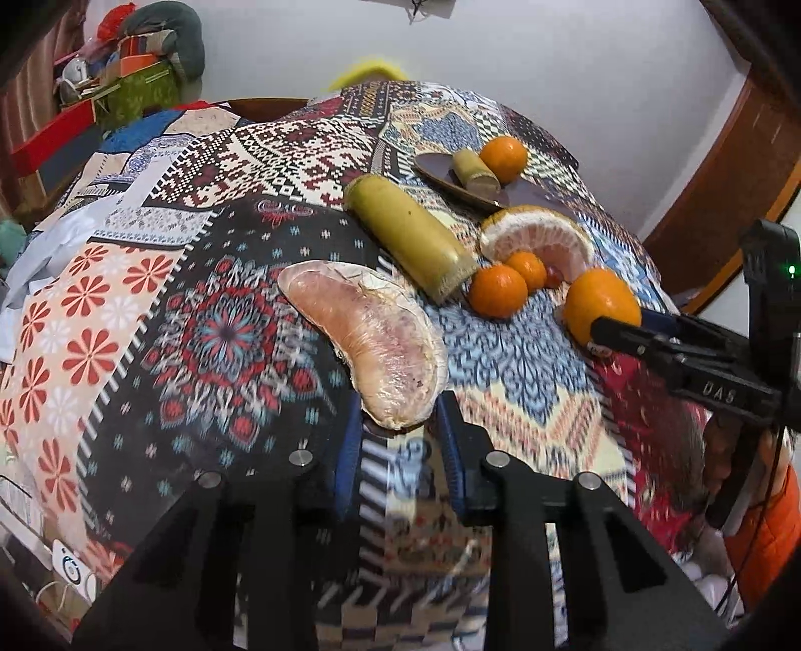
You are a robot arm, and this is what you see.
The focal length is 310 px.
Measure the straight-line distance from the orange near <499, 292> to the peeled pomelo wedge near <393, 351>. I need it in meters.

About 0.079 m apart.

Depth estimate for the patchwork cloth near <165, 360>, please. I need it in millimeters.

Depth: 120 mm.

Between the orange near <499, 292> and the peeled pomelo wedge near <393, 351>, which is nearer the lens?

It's the peeled pomelo wedge.

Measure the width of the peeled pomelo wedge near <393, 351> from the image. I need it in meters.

Approximately 0.043 m.

